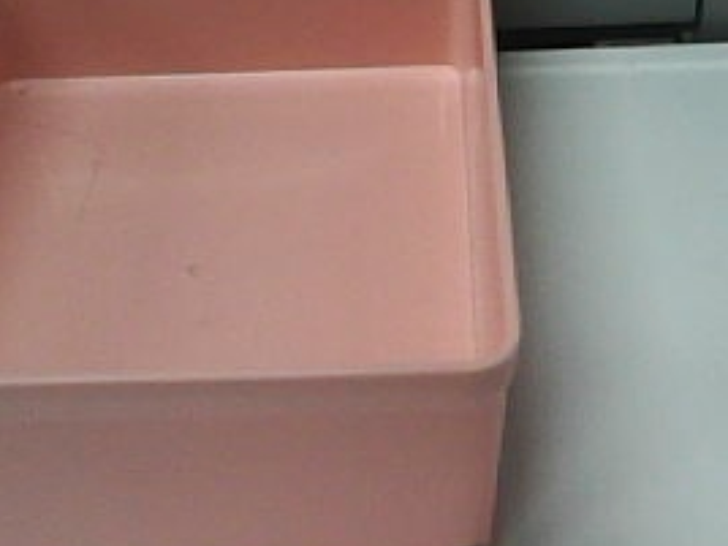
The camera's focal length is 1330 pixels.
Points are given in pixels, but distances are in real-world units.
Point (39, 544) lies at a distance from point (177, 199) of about 21 cm.
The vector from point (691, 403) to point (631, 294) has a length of 6 cm.
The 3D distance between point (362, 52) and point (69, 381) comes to 32 cm.
